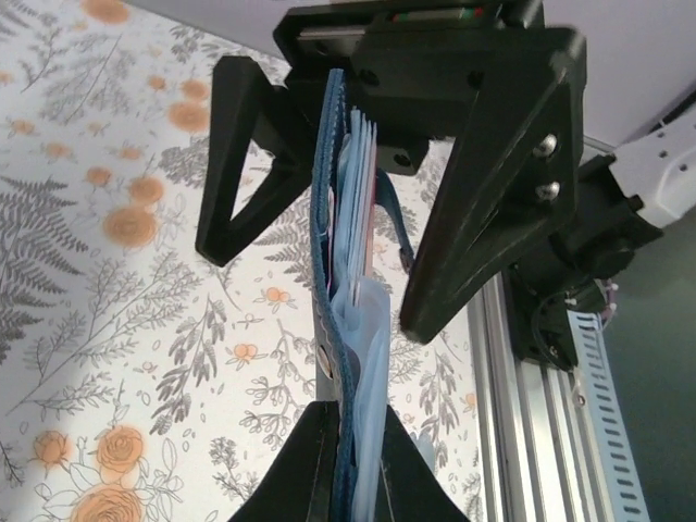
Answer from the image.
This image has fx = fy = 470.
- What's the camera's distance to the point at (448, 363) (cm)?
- ~42.4 centimetres.
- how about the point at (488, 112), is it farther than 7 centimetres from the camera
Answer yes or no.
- Yes.
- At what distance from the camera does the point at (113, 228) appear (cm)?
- ~37.6 centimetres.
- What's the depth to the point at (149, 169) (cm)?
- ~41.9 centimetres.
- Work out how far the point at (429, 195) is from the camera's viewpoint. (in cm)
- ~53.6 centimetres.
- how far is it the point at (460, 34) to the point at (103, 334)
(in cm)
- ~30.7 centimetres.
